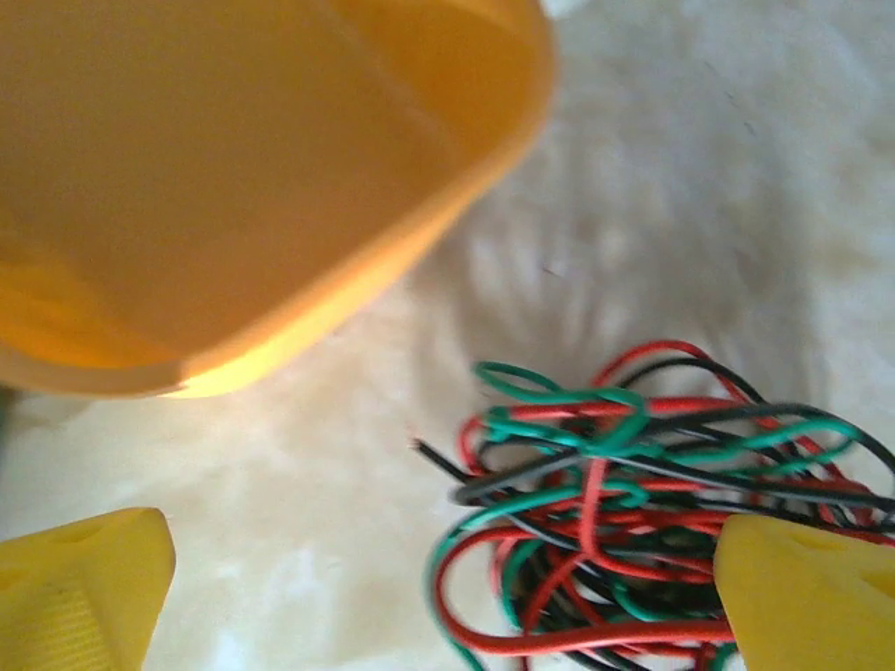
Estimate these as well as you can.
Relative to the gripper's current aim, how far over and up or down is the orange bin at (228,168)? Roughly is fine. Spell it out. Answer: left by seven centimetres and up by four centimetres
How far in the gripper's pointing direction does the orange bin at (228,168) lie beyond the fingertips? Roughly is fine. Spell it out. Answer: twelve centimetres
